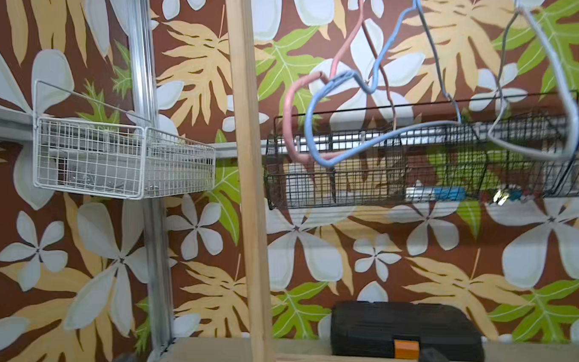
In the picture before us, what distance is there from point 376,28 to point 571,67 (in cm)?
36.3

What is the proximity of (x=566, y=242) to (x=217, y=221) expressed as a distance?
0.713 m

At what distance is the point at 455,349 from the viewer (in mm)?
446

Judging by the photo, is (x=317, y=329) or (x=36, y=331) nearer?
(x=36, y=331)

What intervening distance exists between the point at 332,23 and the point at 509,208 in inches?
19.49

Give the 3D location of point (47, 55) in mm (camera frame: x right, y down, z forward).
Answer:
(-348, -167, 413)

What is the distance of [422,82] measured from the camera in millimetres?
586

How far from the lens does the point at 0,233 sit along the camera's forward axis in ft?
1.081

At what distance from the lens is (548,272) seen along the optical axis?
576 millimetres

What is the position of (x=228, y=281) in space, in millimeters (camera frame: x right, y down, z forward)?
(-142, 218, 643)

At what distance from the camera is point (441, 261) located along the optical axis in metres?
0.596

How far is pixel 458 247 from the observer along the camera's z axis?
593 mm

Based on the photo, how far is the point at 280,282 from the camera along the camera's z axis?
0.632 m

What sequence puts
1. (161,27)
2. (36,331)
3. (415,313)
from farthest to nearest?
(161,27)
(415,313)
(36,331)

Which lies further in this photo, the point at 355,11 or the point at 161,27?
the point at 161,27

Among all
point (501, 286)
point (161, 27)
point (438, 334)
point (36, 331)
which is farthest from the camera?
point (161, 27)

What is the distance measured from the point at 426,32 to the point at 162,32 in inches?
21.37

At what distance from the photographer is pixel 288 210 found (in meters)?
0.627

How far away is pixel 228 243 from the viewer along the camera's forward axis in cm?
64.1

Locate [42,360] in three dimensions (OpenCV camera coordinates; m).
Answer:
(-0.340, 0.231, 0.367)

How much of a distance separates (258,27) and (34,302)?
23.00 inches

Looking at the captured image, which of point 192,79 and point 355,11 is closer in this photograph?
point 355,11

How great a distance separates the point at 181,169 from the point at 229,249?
24.9 cm
